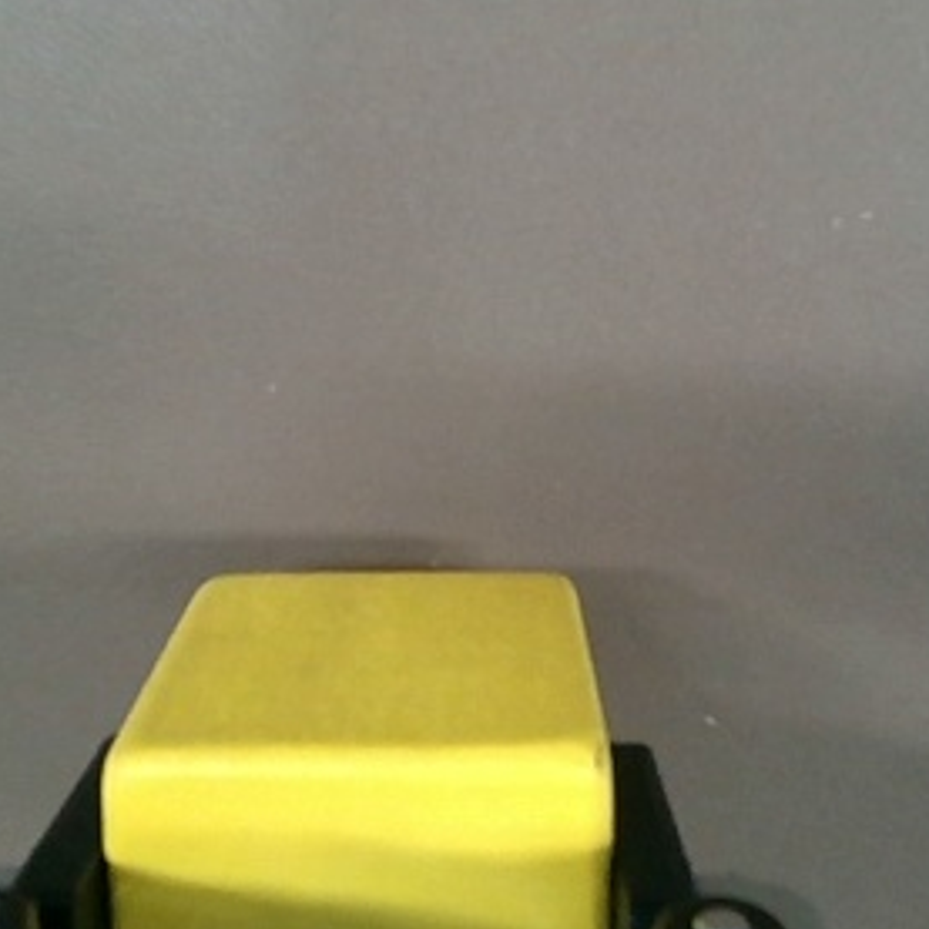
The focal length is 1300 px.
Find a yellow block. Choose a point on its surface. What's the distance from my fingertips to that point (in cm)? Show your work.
Where the fingertips would meet: at (385, 816), depth ≈ 16.4 cm
Yellow block: at (363, 759), depth ≈ 12.3 cm
Ahead = object depth − fingertip depth = 12.3 − 16.4 = -4.1 cm
Right of the fingertips ≈ 0.1 cm
Down from the fingertips ≈ -2.0 cm
Straight-line distance = √(ahead² + right² + down²) = √((-4.1)² + 0.1² + (-2.0)²) = 4.6 cm
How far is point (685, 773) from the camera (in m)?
0.201
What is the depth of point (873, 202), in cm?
18.6
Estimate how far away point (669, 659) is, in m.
0.198
